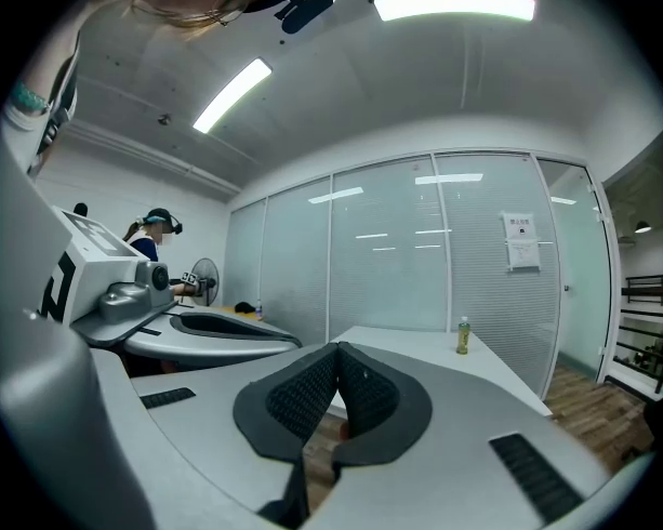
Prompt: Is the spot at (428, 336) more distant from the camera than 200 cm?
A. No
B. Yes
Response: A

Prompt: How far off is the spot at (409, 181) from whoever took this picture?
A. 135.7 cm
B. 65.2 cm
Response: A

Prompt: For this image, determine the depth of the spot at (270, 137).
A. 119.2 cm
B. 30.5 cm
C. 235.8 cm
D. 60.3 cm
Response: C

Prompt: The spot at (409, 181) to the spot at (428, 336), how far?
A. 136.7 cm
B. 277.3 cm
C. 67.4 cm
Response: A

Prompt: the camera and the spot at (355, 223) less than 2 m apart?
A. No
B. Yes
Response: B

